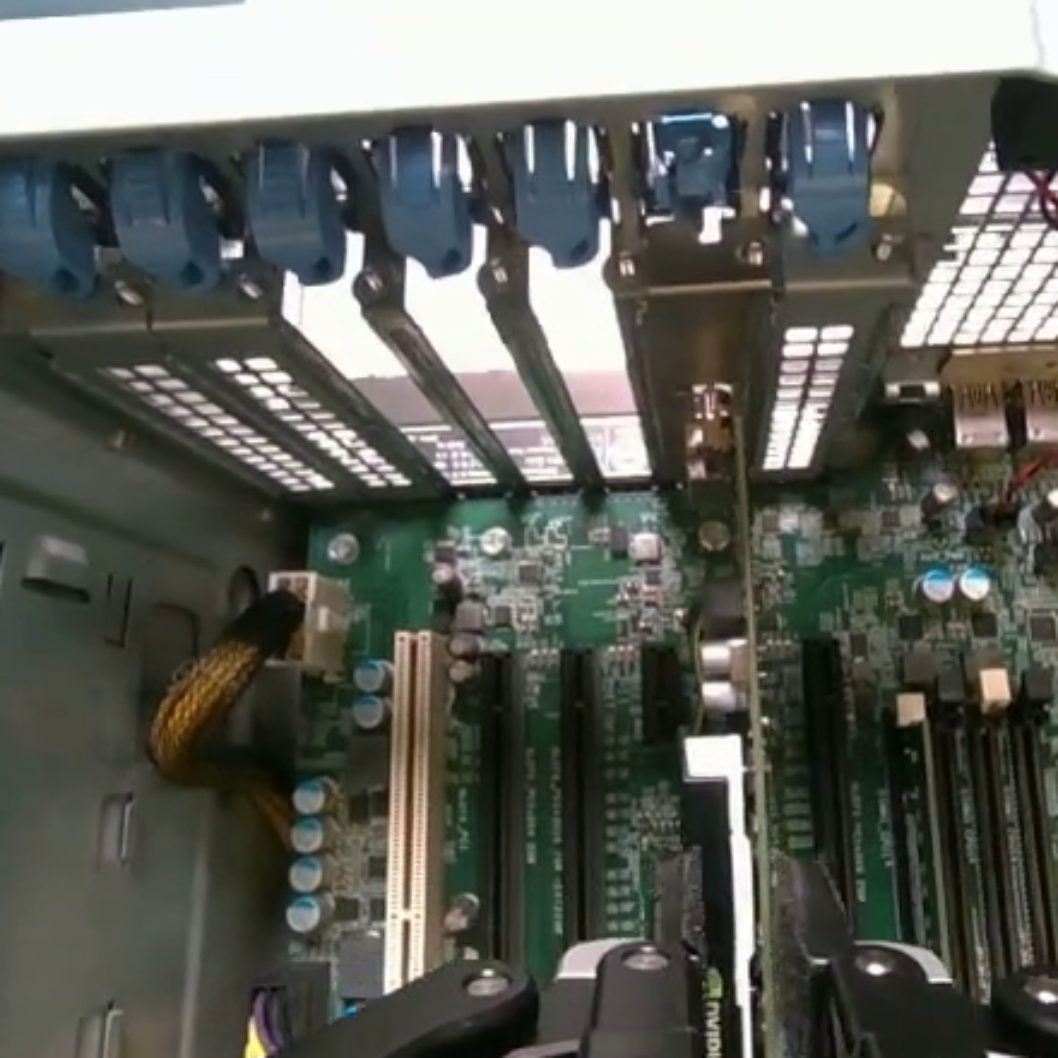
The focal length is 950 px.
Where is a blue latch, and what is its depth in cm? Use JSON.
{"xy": [426, 210], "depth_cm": 13.9}
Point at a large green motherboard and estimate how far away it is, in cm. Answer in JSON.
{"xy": [970, 828], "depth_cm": 23.0}
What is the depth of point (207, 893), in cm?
21.3
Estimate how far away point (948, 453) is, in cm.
25.0
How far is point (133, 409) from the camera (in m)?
0.183
